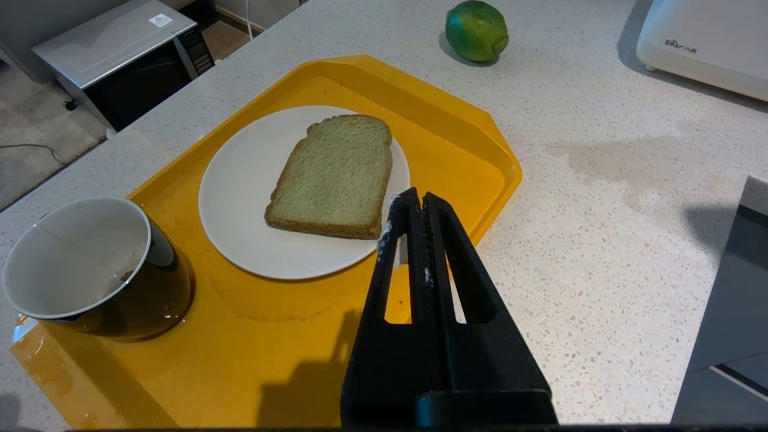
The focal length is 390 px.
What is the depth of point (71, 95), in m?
1.476
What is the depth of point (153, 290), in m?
0.272
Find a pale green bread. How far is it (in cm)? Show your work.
Position in the image: (333, 174)
Endpoints: (285, 165), (388, 183)
Size in the image = √((388 − 285)² + (183 − 165)²) = 105 px
Real size ≈ 10.1 cm
Depth = focal length × real size / size in the image = 390 × 10.1 / 105 = 37.5 cm
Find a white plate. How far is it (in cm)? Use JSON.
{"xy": [239, 198], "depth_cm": 37.5}
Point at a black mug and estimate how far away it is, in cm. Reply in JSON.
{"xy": [90, 270], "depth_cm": 29.8}
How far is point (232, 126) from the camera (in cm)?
42.5
